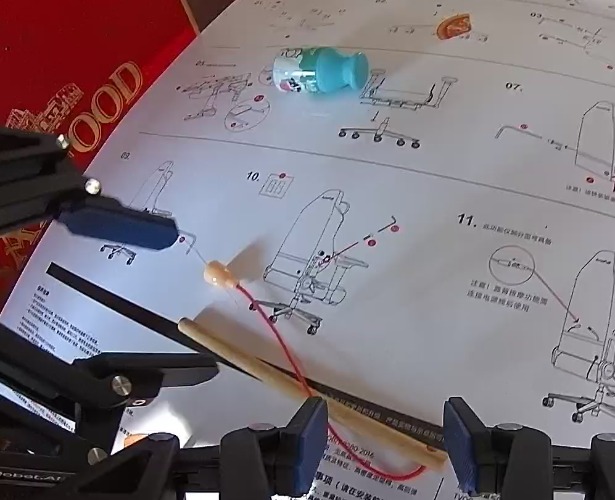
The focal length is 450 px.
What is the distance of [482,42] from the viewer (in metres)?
0.296

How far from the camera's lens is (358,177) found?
0.259 meters

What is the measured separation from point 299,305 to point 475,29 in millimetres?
247

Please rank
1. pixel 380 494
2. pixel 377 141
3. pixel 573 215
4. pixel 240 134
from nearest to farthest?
pixel 380 494
pixel 573 215
pixel 377 141
pixel 240 134

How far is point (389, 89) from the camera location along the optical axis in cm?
29.3

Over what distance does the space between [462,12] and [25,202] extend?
0.332 metres

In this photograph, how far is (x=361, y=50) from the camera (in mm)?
328

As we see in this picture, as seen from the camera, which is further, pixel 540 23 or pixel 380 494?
pixel 540 23

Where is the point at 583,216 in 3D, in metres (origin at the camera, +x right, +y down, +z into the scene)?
(0.136, -0.020, 0.201)

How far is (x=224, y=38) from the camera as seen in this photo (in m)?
0.404

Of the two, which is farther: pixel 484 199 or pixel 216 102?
pixel 216 102

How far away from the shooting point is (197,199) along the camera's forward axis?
295 millimetres

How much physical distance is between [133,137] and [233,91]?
9.3 centimetres

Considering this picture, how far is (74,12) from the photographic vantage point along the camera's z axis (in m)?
0.302

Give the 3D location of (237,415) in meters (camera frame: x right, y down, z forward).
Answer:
(-0.035, 0.077, 0.208)

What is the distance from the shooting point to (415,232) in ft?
0.748

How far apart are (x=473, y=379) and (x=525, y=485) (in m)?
0.122

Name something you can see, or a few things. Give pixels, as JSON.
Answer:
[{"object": "red box", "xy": [36, 21]}]
